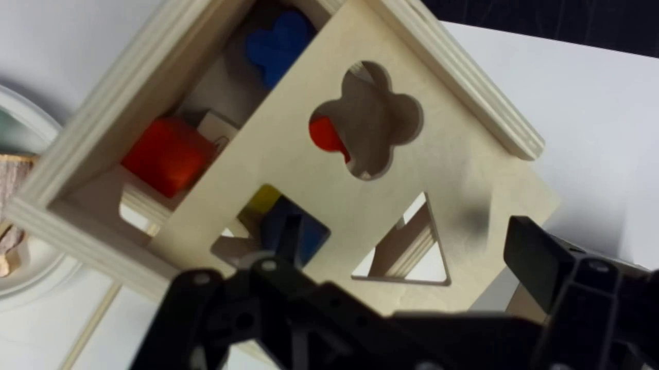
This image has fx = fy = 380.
Prompt: is the wooden box located at x=116, y=103 further away than 9 cm from cam
(yes/no)
Response: yes

Prompt: I'd like the distance from the camera to point x=535, y=69. I need it in cm. Just the number.
Response: 30.3

Prompt: Quick check: how far is the wooden box located at x=116, y=103 from point x=333, y=250 in cm? Just the number.
Response: 9.2

Prompt: If you stretched a string from the lid located at x=342, y=205 straight to point x=535, y=69, how long would it be in cm? Just the number.
Response: 24.4

Prompt: Compute the depth of the lid located at x=342, y=205 in camera coordinates. I need it in cm. Just the number.
Response: 14.9

Prompt: Roughly how much farther back than point x=450, y=333 is point x=33, y=95 in cm? Just the number.
Response: 13.2

